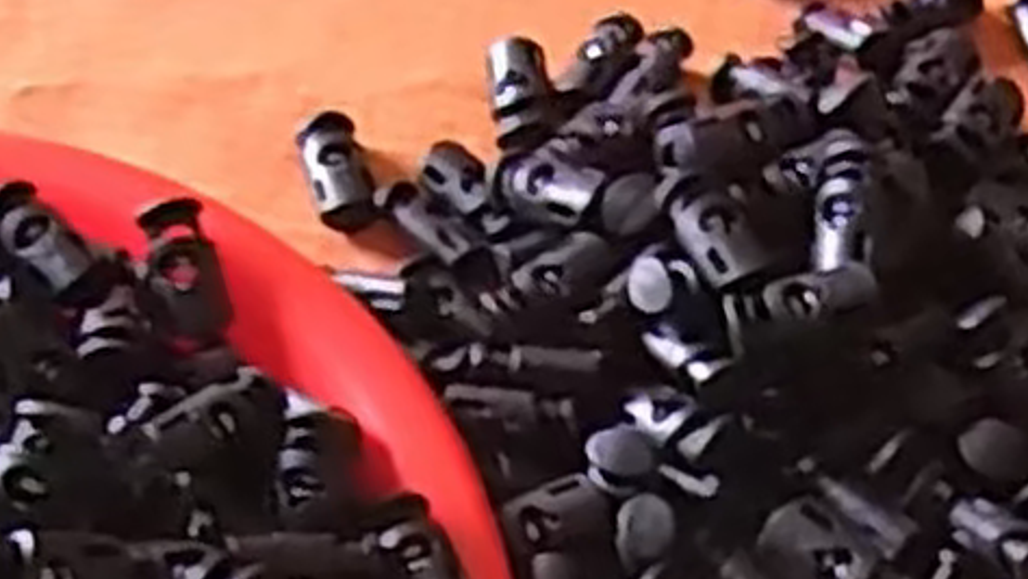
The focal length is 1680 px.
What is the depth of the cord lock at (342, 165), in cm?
36.9
